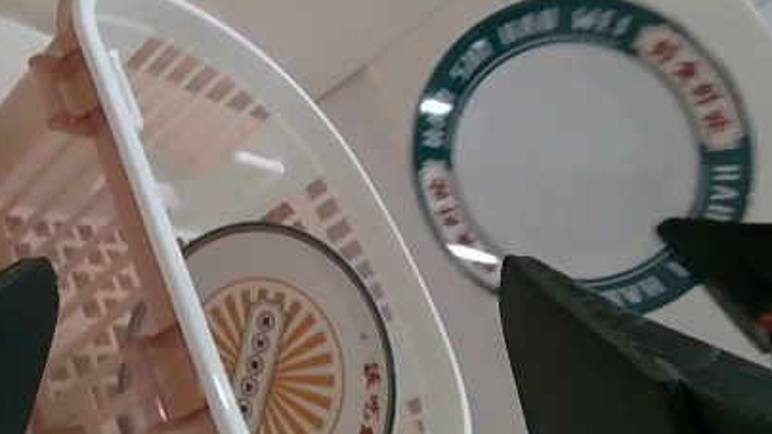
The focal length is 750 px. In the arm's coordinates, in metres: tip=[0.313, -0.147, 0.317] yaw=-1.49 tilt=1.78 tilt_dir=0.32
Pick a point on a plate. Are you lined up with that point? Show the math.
Plate: pixel (578, 123)
Going straight down, the gripper lands: below the image
Error right in the image ≈ 0.206 m
Error up in the image ≈ 0.288 m
Image right, in the arm's axes = (cos(yaw), sin(yaw)) = (cos(-1.49), sin(-1.49)) = (0.081, -0.997)
Image up, in the arm's axes = (-sin(yaw), cos(yaw)) = (0.997, 0.081)
Move = error right × image right + error up × image up = 0.206 × (0.081, -0.997) + 0.288 × (0.997, 0.081) = (0.304, -0.182) m
New position = tip + move = (0.313, -0.147) + (0.304, -0.182) = (0.617, -0.329) m
Length of the move = √(0.304² + (-0.182)²) = 0.354 m
Lined up (within 0.02 m)? 0.354 ≥ 0.02, so no
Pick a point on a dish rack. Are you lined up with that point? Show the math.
Dish rack: pixel (73, 188)
Going straight down, the gripper lands: below the image
Error right in the image ≈ 0.018 m
Error up in the image ≈ 0.243 m
Image right, in the arm's axes = (cos(yaw), sin(yaw)) = (cos(-1.49), sin(-1.49)) = (0.081, -0.997)
Image up, in the arm's axes = (-sin(yaw), cos(yaw)) = (0.997, 0.081)
Move = error right × image right + error up × image up = 0.018 × (0.081, -0.997) + 0.243 × (0.997, 0.081) = (0.244, 0.002) m
New position = tip + move = (0.313, -0.147) + (0.244, 0.002) = (0.557, -0.145) m
Length of the move = √(0.244² + 0.002²) = 0.244 m
Lined up (within 0.02 m)? 0.244 ≥ 0.02, so no
